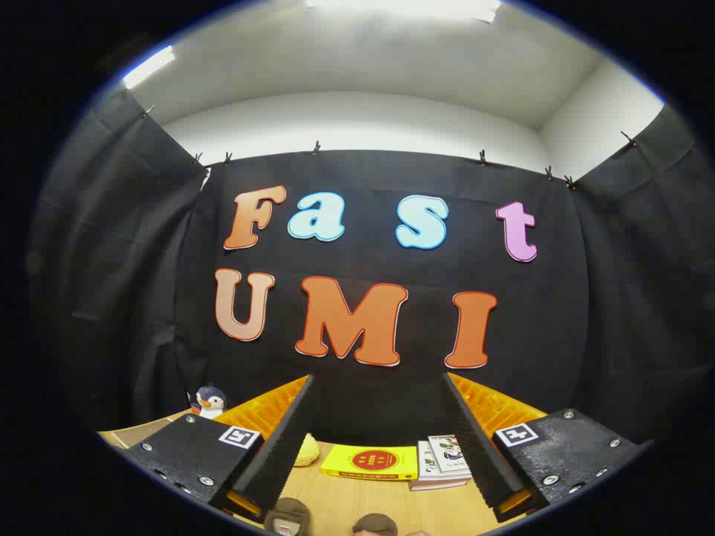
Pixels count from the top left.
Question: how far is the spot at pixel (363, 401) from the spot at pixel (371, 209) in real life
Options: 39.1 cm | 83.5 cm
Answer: 83.5 cm

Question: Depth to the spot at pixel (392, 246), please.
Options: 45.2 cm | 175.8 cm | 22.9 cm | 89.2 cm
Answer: 89.2 cm

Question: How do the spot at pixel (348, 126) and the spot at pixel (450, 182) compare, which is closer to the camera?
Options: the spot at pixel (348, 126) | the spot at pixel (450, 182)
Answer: the spot at pixel (450, 182)

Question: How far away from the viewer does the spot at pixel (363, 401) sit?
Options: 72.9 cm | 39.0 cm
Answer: 72.9 cm

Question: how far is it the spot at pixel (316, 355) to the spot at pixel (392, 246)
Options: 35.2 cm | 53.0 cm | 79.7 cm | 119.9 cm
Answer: 53.0 cm

